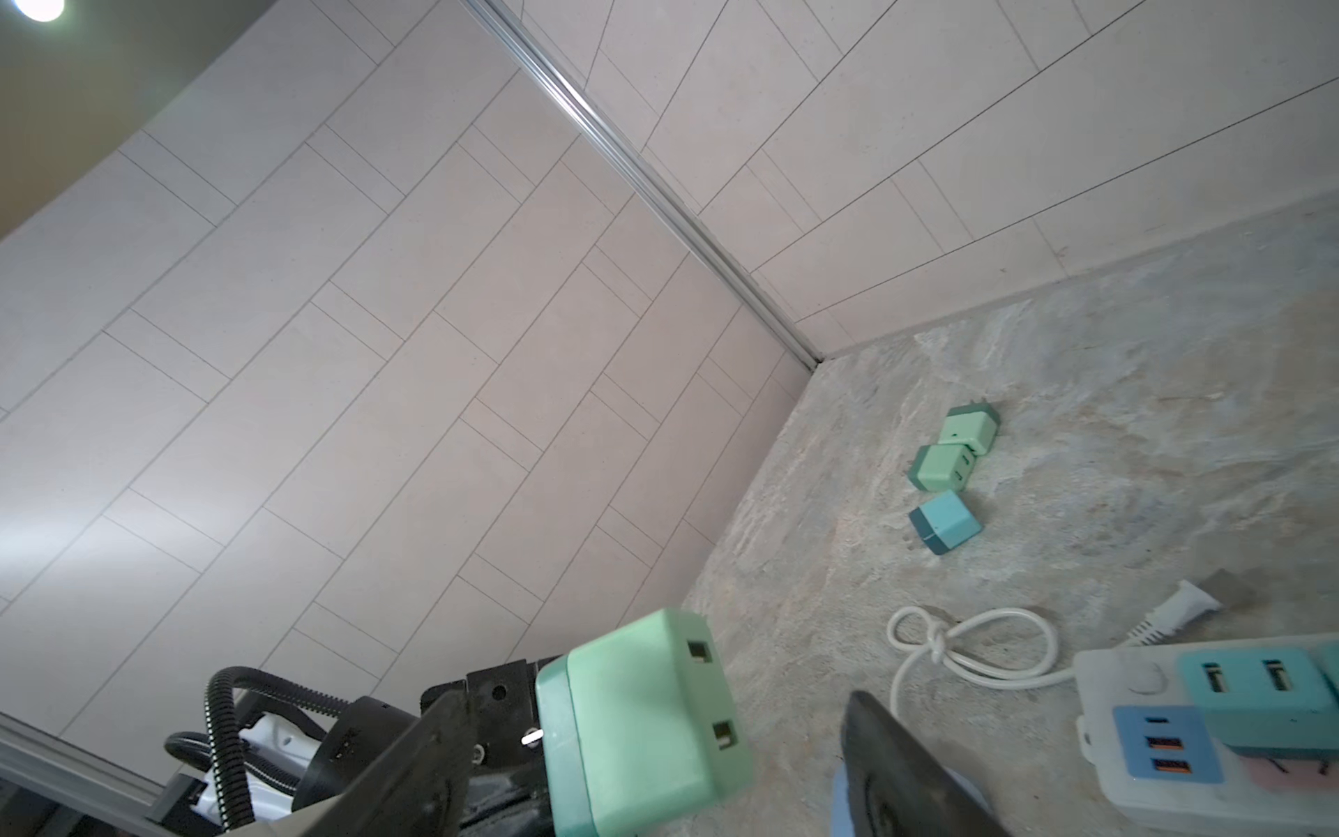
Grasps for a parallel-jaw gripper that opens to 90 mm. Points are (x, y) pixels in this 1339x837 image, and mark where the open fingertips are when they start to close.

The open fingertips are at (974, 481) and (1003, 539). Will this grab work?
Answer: No

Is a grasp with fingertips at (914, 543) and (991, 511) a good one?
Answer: Yes

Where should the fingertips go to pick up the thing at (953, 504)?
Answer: [[917, 547], [984, 506]]

